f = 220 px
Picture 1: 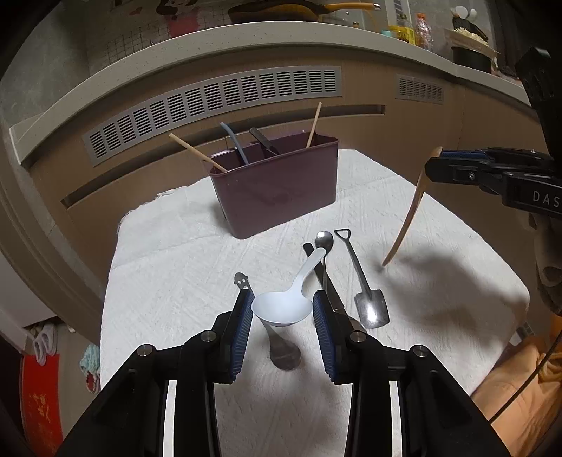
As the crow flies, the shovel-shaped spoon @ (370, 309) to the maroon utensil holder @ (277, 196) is 18.5 cm.
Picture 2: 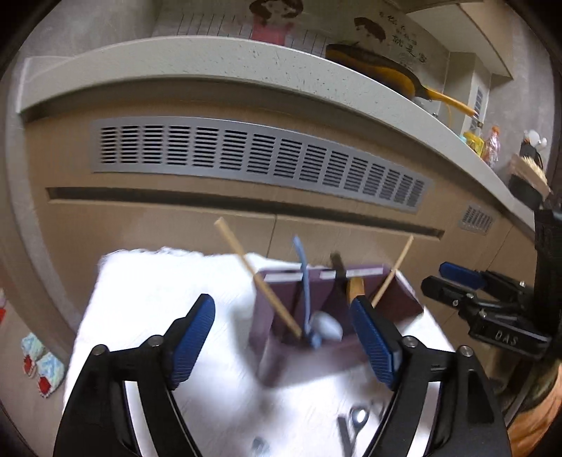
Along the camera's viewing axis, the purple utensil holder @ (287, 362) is 15.2 cm out.
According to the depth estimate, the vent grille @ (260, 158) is 27.7 cm from the camera.
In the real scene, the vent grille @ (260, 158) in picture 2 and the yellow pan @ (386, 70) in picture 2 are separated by 42.3 cm, point to point.
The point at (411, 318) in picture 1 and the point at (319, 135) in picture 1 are 29.0 cm apart.
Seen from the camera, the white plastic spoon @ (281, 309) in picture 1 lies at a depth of 13.2 cm.
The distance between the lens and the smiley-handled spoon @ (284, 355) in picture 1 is 18.3 cm.
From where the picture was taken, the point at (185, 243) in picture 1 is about 31.4 cm away.
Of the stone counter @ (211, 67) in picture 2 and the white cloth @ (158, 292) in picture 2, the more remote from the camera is the white cloth.
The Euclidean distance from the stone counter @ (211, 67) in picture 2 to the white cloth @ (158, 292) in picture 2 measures 29.9 cm.
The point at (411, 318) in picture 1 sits 18.9 cm from the camera.
